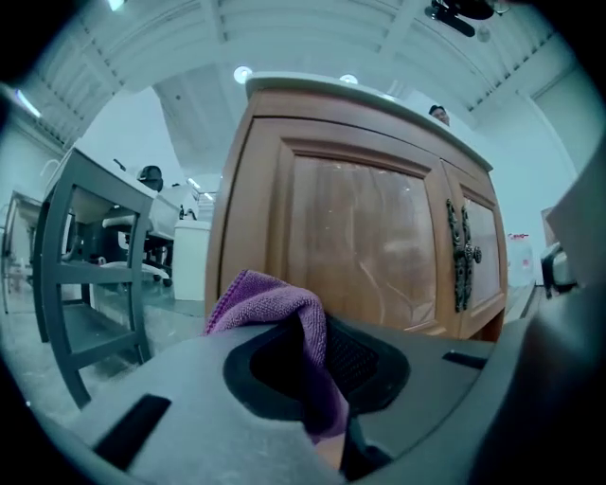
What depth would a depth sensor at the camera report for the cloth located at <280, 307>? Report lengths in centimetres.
8.1 cm.
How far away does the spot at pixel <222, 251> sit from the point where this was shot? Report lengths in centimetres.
11.2 cm.
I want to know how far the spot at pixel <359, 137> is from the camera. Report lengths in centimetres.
14.0 cm.
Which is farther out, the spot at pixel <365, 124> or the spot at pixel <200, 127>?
The spot at pixel <200, 127>.
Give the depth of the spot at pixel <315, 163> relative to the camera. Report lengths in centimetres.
13.5 cm.
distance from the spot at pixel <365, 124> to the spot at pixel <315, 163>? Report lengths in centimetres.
9.6 cm.
